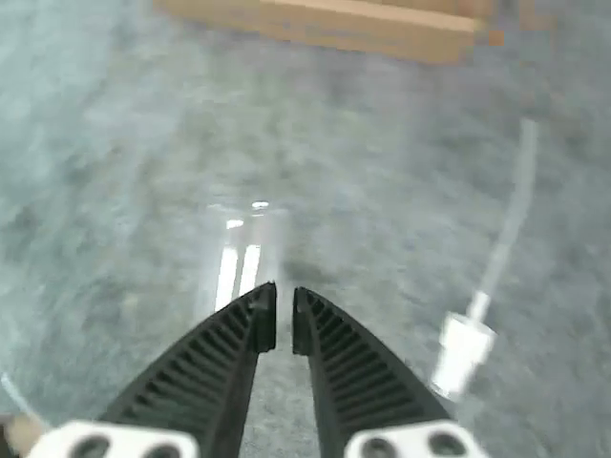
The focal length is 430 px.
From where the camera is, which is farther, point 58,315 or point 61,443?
point 58,315

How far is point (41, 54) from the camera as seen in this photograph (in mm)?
248

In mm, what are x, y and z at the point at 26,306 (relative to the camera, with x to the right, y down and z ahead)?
(-171, 45, 254)

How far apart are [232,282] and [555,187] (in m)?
0.181

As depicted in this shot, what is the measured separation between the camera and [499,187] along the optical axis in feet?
0.749

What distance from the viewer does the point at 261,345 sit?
0.407 feet

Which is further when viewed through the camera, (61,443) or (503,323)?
(503,323)

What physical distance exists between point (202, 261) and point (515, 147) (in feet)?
0.590

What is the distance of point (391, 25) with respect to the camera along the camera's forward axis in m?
0.183

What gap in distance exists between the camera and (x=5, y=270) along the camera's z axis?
0.254 meters

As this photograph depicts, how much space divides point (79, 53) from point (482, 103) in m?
0.225

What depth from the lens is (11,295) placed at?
0.835 feet

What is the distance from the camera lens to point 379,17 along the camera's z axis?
17.7cm

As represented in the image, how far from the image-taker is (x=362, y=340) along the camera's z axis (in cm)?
10.8

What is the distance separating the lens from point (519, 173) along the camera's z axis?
8.91 inches

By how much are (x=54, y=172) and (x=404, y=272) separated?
0.208m

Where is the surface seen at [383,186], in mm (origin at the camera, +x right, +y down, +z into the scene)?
(37, -24, 234)

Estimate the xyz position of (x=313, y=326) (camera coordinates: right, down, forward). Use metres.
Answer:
(-0.001, 0.026, 0.115)

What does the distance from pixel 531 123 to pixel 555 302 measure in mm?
96

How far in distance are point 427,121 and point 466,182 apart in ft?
0.127

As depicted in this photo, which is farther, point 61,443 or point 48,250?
point 48,250
